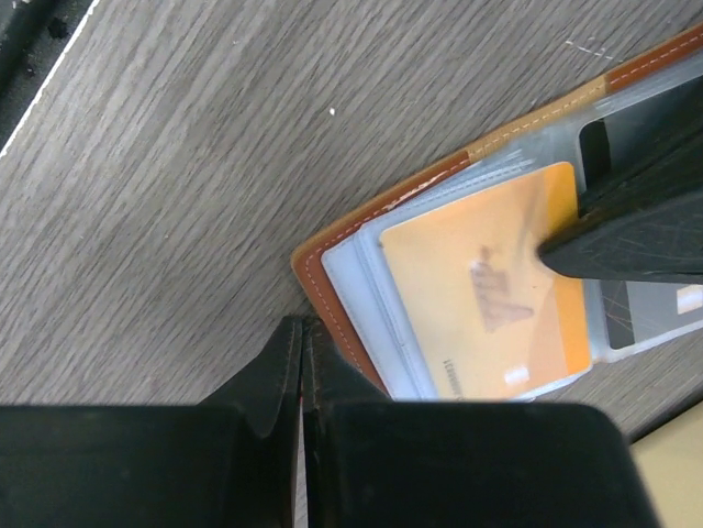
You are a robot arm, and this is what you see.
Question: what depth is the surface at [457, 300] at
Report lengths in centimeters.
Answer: The surface at [457, 300] is at a depth of 14.5 centimeters.

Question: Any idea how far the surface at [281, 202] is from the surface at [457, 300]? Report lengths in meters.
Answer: Measured point to point, the surface at [281, 202] and the surface at [457, 300] are 0.060 meters apart.

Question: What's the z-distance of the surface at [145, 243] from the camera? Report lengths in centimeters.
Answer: In this image, the depth of the surface at [145, 243] is roughly 12.6 centimeters.

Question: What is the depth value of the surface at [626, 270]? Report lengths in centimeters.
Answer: Along the camera's viewing axis, the surface at [626, 270] is 13.4 centimeters out.

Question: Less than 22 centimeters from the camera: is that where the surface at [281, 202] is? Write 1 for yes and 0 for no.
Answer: 1

